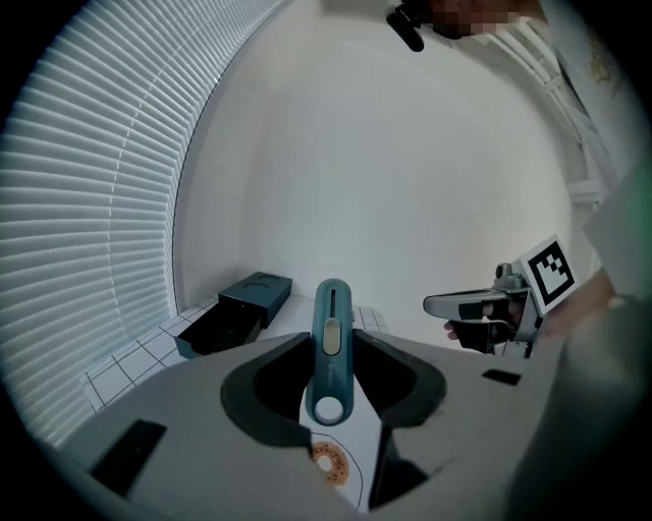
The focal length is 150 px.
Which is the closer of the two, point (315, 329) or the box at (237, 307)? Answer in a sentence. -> Comparing point (315, 329) with the box at (237, 307), the nearer to the camera is point (315, 329).
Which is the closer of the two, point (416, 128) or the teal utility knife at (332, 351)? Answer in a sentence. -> Comparing point (416, 128) with the teal utility knife at (332, 351), the nearer to the camera is the teal utility knife at (332, 351).
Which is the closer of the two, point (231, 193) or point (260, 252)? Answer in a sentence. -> Comparing point (231, 193) with point (260, 252), the nearer to the camera is point (231, 193).
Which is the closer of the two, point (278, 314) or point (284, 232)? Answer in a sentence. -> Comparing point (278, 314) with point (284, 232), the nearer to the camera is point (278, 314).
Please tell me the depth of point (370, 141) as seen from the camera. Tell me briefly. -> Looking through the camera, point (370, 141) is about 49.5 cm away.
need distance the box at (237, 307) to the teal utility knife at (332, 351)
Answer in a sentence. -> The distance separating the box at (237, 307) and the teal utility knife at (332, 351) is roughly 36.4 cm.
